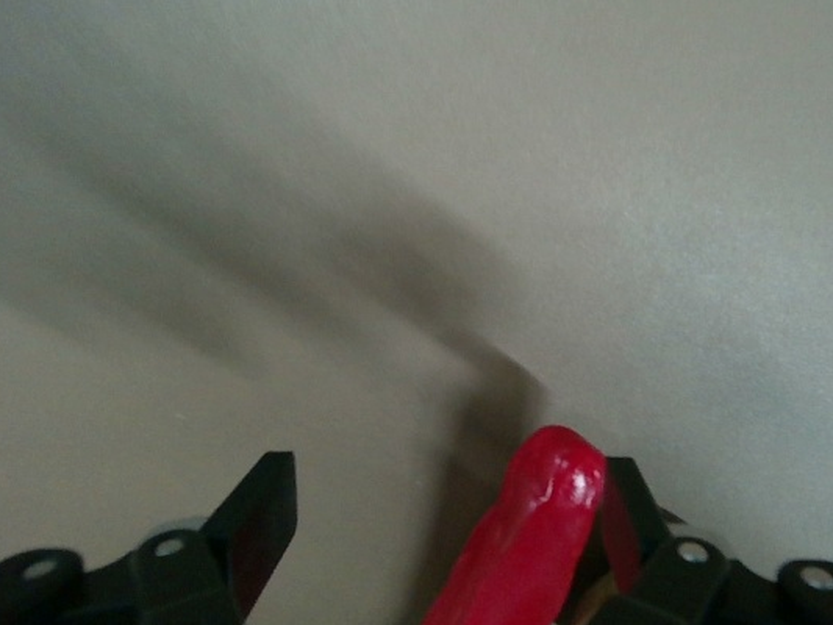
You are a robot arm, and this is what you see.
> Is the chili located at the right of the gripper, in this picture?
yes
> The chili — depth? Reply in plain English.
About 182 mm from the camera.
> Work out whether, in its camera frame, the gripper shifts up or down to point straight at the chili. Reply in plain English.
I'd say down.
